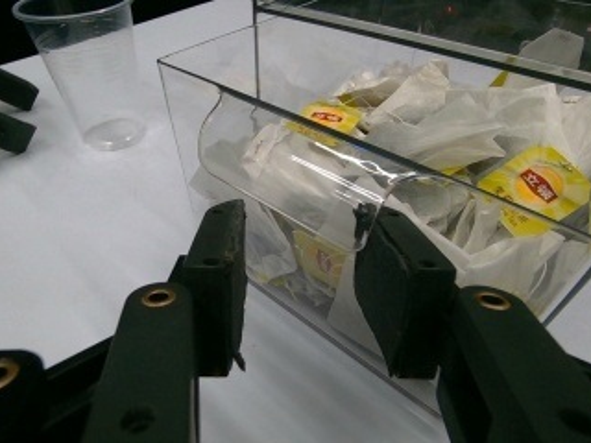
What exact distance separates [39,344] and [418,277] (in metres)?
0.173

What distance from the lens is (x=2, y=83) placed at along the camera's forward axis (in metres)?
0.303

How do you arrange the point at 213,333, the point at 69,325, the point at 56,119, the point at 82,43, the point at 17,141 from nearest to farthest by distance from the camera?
the point at 213,333
the point at 69,325
the point at 82,43
the point at 17,141
the point at 56,119

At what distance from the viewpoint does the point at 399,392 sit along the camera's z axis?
6.36 inches

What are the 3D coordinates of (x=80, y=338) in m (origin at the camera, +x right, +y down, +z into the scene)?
(-0.097, 0.053, 0.173)

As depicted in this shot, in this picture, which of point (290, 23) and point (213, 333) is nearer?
point (213, 333)

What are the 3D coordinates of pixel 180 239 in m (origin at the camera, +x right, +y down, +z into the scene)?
(-0.065, 0.010, 0.220)

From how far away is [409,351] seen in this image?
0.254 feet

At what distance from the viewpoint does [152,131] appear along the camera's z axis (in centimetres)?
30.0

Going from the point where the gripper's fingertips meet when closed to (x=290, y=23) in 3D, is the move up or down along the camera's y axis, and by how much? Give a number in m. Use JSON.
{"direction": "up", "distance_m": 0.098}

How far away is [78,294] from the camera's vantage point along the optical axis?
0.623 ft

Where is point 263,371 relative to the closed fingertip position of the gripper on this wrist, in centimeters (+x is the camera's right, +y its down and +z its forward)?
(-1.5, 5.4, 5.3)

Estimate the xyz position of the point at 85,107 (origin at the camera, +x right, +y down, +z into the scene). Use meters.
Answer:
(-0.141, -0.076, 0.259)

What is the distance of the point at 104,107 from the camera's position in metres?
0.262

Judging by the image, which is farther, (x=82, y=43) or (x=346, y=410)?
(x=82, y=43)

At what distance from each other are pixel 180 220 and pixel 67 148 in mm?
123

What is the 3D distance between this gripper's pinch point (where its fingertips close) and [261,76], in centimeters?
11.5

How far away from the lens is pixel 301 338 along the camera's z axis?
17.8 cm

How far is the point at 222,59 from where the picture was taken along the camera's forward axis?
174 millimetres

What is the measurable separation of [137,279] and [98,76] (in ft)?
0.457

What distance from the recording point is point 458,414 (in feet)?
0.221

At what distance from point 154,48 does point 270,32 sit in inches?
11.73

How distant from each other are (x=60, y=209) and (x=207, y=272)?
8.13 inches

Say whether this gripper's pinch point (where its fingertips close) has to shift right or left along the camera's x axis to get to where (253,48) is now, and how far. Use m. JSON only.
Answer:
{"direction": "left", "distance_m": 0.020}

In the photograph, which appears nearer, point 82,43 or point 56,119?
point 82,43

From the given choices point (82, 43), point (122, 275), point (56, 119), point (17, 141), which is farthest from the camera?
point (56, 119)

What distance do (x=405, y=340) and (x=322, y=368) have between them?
0.100 m
